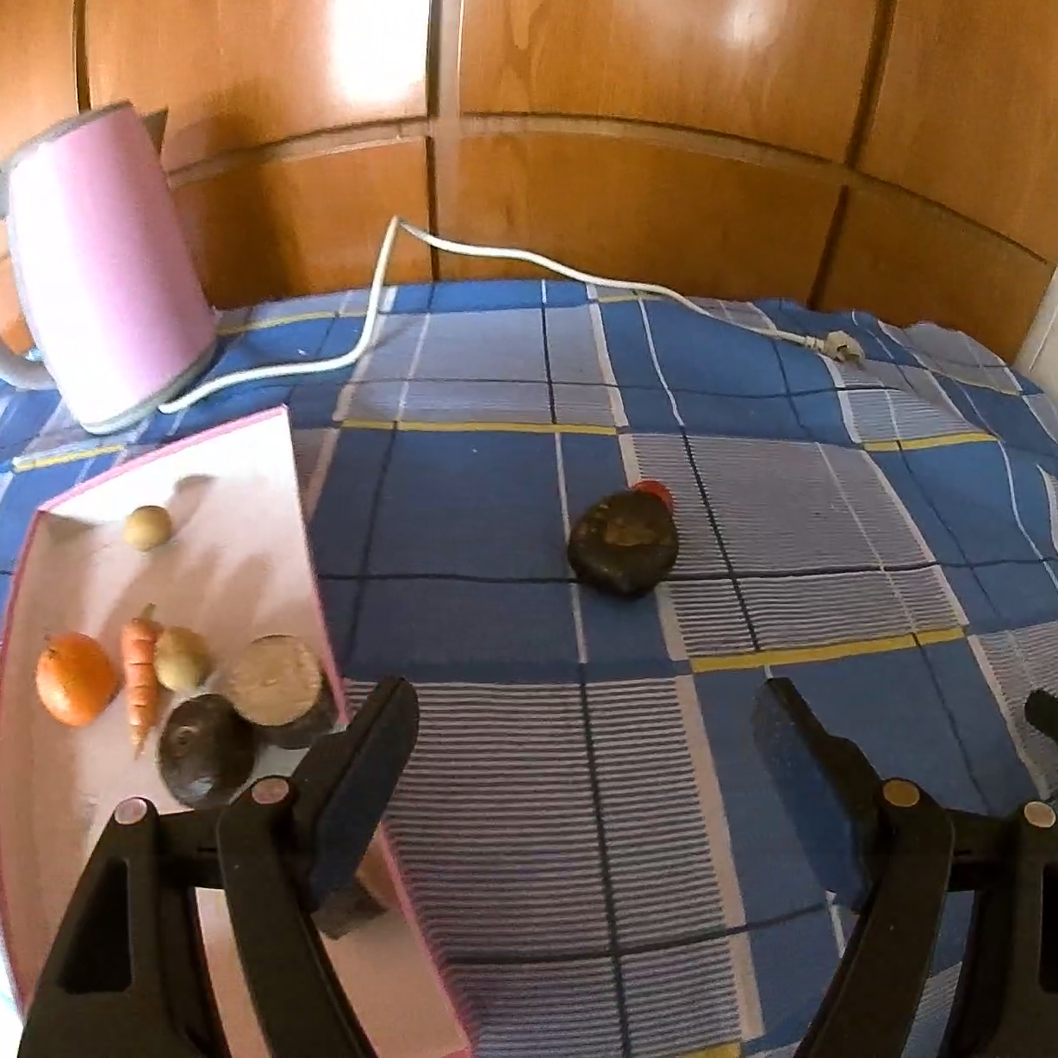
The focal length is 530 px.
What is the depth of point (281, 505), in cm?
23.5
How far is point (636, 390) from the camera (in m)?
0.338
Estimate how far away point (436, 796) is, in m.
0.160
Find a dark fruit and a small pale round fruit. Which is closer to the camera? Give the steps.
Dark fruit: at (625, 541), depth ~ 22.0 cm
Small pale round fruit: at (149, 529), depth ~ 19.8 cm
Depths: 19.8 < 22.0
Closer: small pale round fruit
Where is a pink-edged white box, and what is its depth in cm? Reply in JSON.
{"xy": [183, 489], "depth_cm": 23.6}
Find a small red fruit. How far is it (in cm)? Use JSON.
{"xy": [657, 489], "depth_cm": 25.0}
